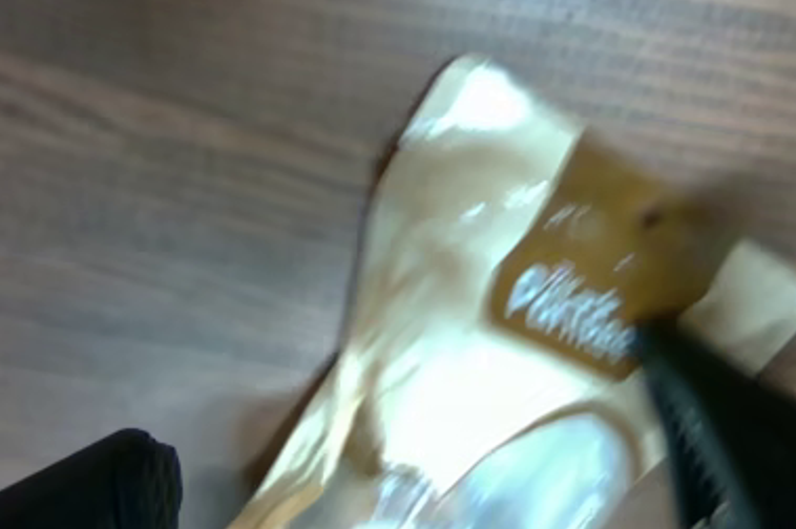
I need to line up with the packet at (475, 439). How far sideways? [m]
0.006 m left
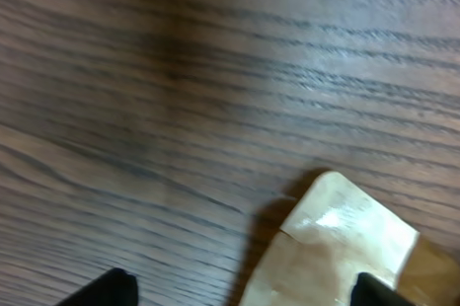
I need to line up with the packet at (344, 238). How far sideways? [m]
0.036 m right
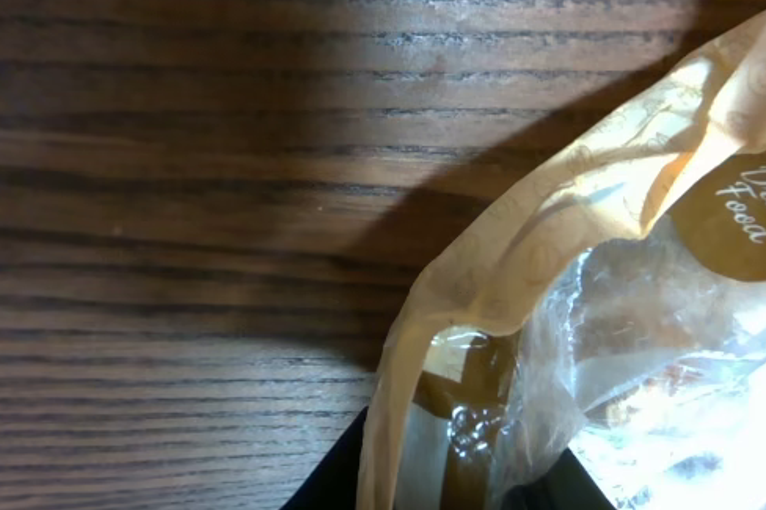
I need to line up with the packet at (724, 226). How far sideways? [m]
0.053 m right
